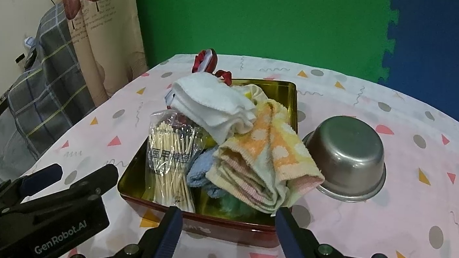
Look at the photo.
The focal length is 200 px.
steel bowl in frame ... true
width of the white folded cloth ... 4.6cm
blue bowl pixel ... not found
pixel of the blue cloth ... (198, 174)
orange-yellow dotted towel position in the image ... (264, 159)
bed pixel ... bed not visible
